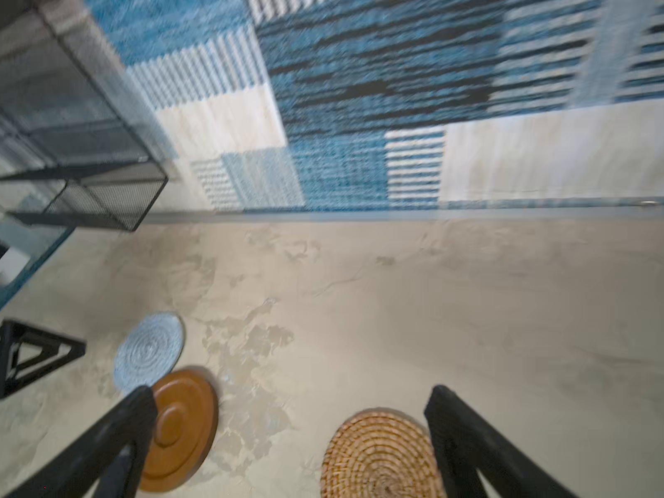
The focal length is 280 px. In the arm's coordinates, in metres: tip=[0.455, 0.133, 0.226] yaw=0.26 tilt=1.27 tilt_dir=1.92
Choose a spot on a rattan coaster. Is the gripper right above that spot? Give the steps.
Rattan coaster: at (380, 462)
Spot straight below the gripper: (358, 488)
Gap right in the picture ≈ 0.022 m
Gap up in the picture ≈ 0.016 m
Picture right, in the arm's axes = (cos(yaw), sin(yaw)) = (cos(0.26), sin(0.26)) = (0.966, 0.257)
Picture up, in the arm's axes = (-sin(yaw), cos(yaw)) = (-0.257, 0.966)
Move = gap right · picture right + gap up · picture up = 0.022 · (0.966, 0.257) + 0.016 · (-0.257, 0.966) = (0.017, 0.021) m
Goal = tip + move = (0.455, 0.133) + (0.017, 0.021) = (0.472, 0.154) m
Distance to move = √(0.017² + 0.021²) = 0.027 m
Lined up (within 0.02 m)? 0.027 ≥ 0.02, so no
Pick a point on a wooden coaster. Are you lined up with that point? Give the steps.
Wooden coaster: at (186, 400)
Spot straight below the gripper: (358, 488)
Gap right in the picture ≈ -0.179 m
Gap up in the picture ≈ 0.082 m
Picture right, in the arm's axes = (cos(yaw), sin(yaw)) = (cos(0.26), sin(0.26)) = (0.966, 0.257)
Picture up, in the arm's axes = (-sin(yaw), cos(yaw)) = (-0.257, 0.966)
Move = gap right · picture right + gap up · picture up = -0.179 · (0.966, 0.257) + 0.082 · (-0.257, 0.966) = (-0.194, 0.033) m
Goal = tip + move = (0.455, 0.133) + (-0.194, 0.033) = (0.261, 0.166) m
Distance to move = √((-0.194)² + 0.033²) = 0.197 m
Lined up (within 0.02 m)? 0.197 ≥ 0.02, so no
